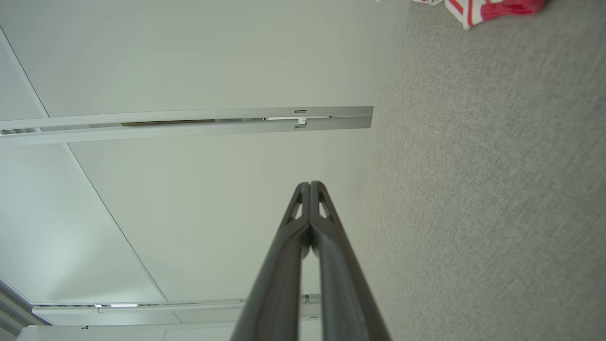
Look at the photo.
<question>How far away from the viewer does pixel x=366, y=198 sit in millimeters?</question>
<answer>439 millimetres</answer>
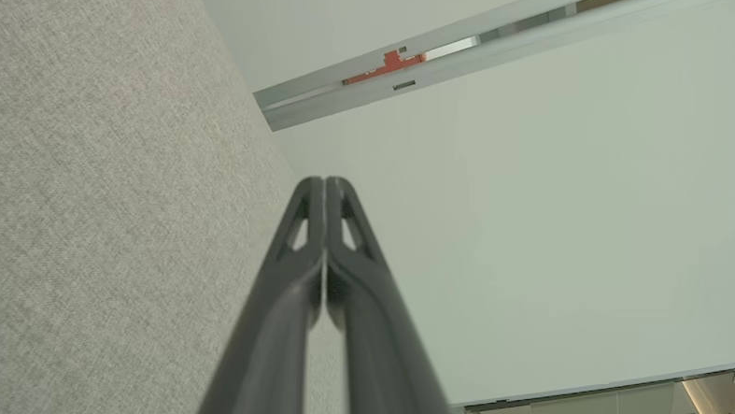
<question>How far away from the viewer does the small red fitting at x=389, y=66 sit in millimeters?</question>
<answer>696 millimetres</answer>
